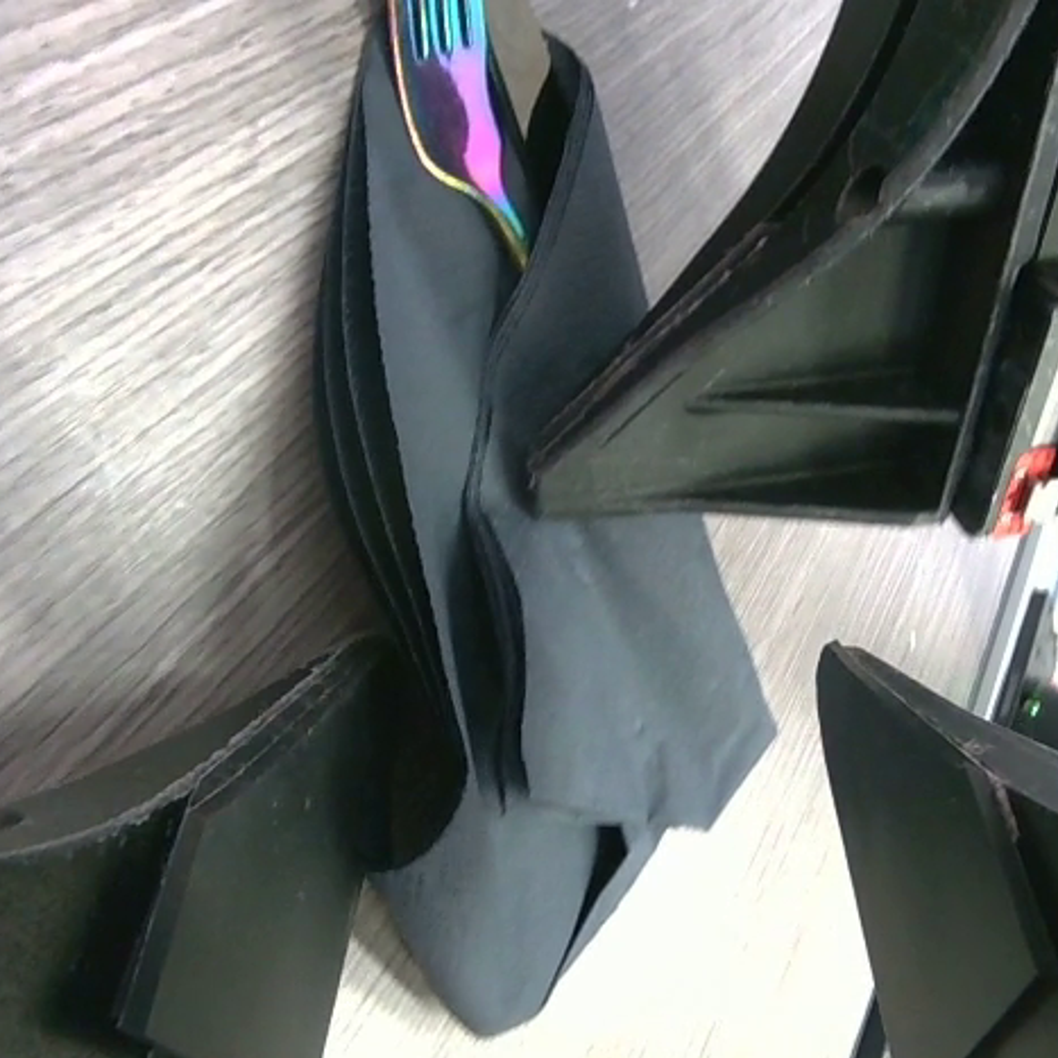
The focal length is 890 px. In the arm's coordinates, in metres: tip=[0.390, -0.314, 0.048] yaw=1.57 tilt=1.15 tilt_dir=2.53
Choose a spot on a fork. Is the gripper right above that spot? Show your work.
Fork: pixel (436, 35)
Where the gripper would land: (507, 646)
Offset right in the image ≈ -0.012 m
Offset up in the image ≈ 0.107 m
Image right, in the arm's axes = (cos(yaw), sin(yaw)) = (cos(1.57), sin(1.57)) = (0.001, 1.000)
Image up, in the arm's axes = (-sin(yaw), cos(yaw)) = (-1.000, 0.001)
Move = offset right × image right + offset up × image up = -0.012 × (0.001, 1.000) + 0.107 × (-1.000, 0.001) = (-0.107, -0.012) m
Goal = tip + move = (0.390, -0.314) + (-0.107, -0.012) = (0.283, -0.326) m
Distance to move = √((-0.107)² + (-0.012)²) = 0.108 m
Lined up (within 0.02 m)? 0.108 ≥ 0.02, so no
